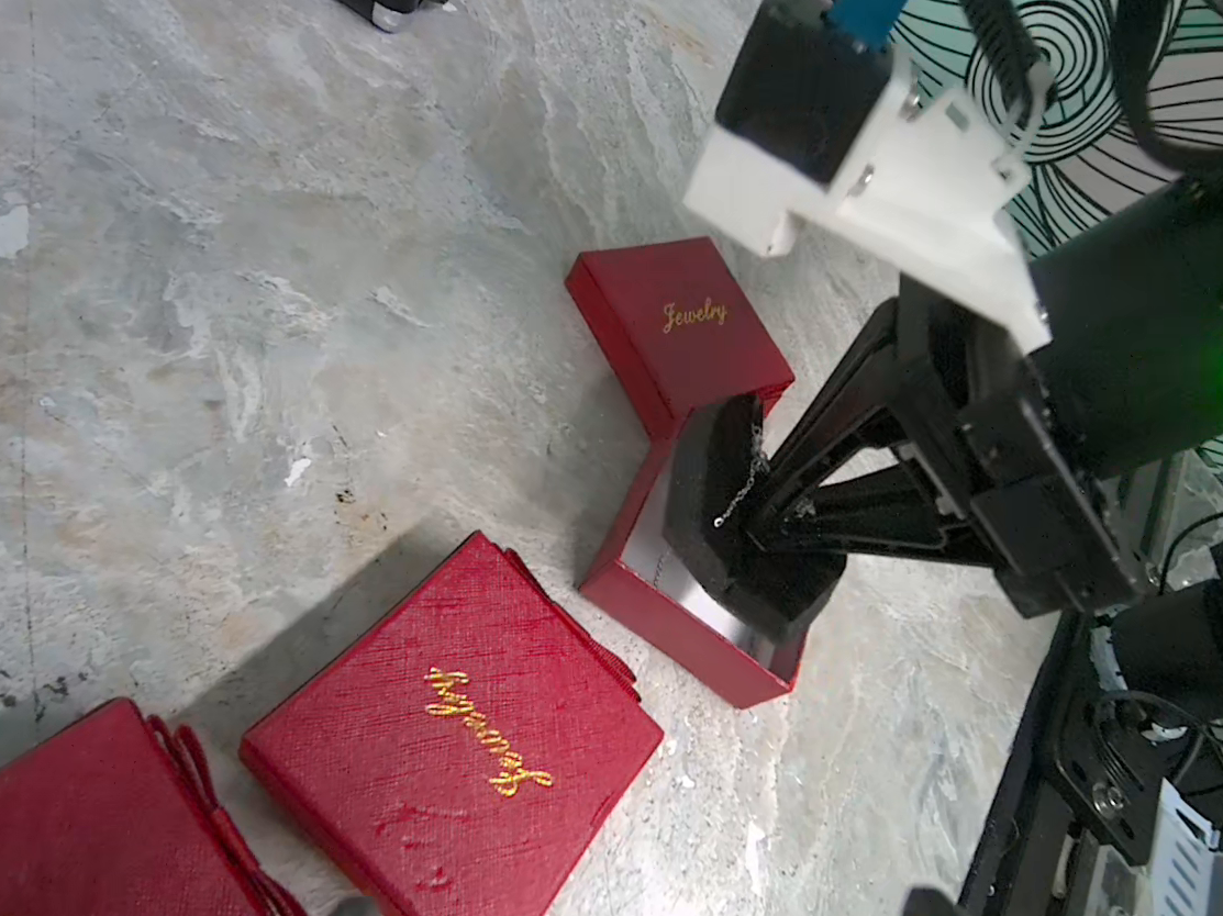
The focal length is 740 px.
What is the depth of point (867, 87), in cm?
14.9
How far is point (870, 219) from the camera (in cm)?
16.1
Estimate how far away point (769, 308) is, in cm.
41.4
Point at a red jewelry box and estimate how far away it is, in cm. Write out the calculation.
Pixel: (452, 755)
Opposite edges: (362, 637), (574, 866)
Size in the image = √((574 − 362)² + (866 − 637)²) = 312 px
Actual size ≈ 8.2 cm
Distance from the camera = focal length × actual size / size in the image = 740 × 8.2 / 312 = 19.4 cm
